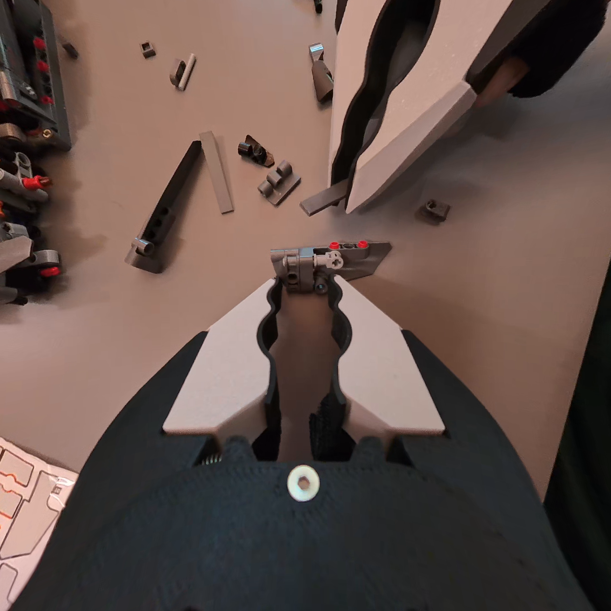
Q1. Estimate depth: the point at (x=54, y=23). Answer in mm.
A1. 173 millimetres.

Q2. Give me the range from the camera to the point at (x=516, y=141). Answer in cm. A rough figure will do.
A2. 16 centimetres.

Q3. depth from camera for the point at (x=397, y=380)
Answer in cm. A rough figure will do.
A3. 7 centimetres.

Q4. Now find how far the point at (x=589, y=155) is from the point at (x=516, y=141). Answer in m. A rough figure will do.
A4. 0.04 metres.

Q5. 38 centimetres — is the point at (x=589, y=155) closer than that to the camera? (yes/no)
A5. Yes.

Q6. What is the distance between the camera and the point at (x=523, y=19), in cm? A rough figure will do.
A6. 7 centimetres.

